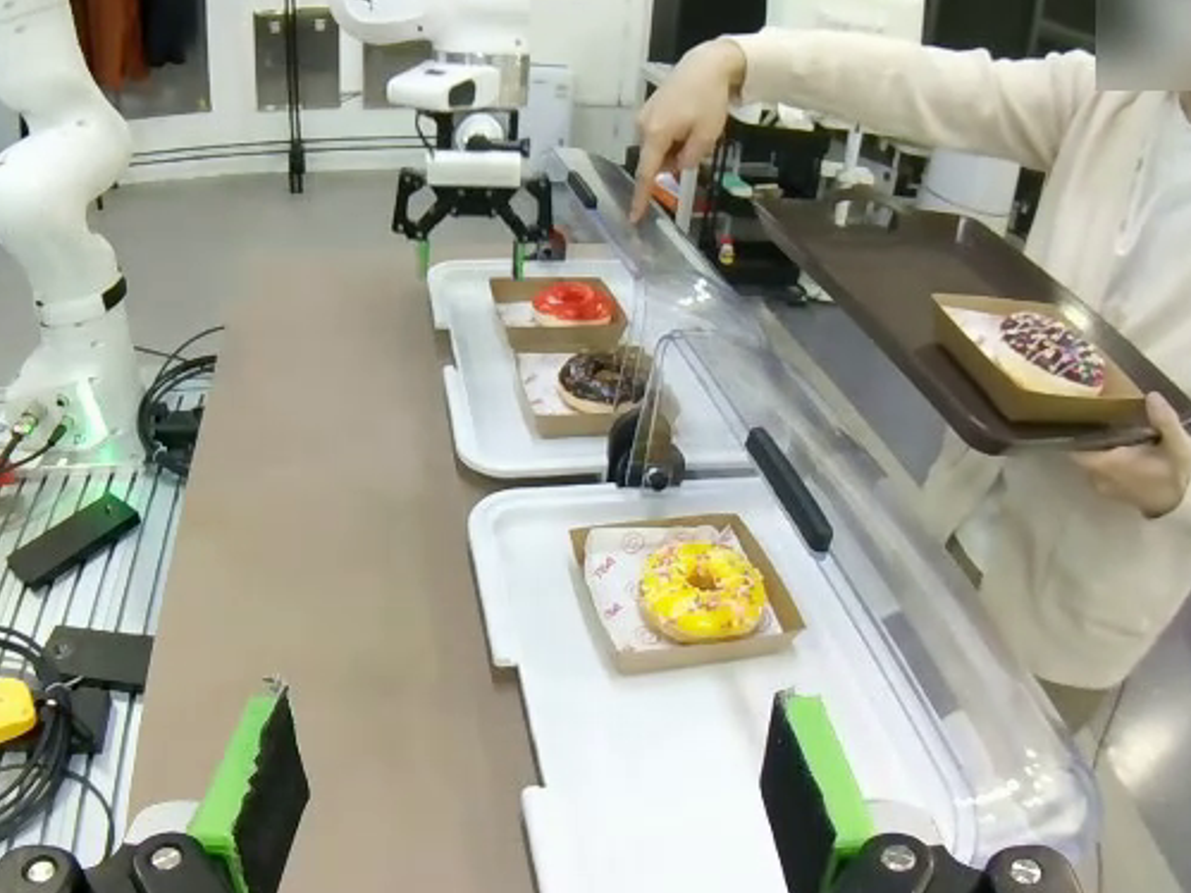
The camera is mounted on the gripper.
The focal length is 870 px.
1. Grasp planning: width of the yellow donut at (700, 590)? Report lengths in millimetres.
91 millimetres.
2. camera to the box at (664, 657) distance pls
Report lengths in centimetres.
57.5 centimetres.
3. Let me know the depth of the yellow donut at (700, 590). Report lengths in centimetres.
60.4 centimetres.
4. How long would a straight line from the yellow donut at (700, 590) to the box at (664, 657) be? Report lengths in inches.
2.4 inches.
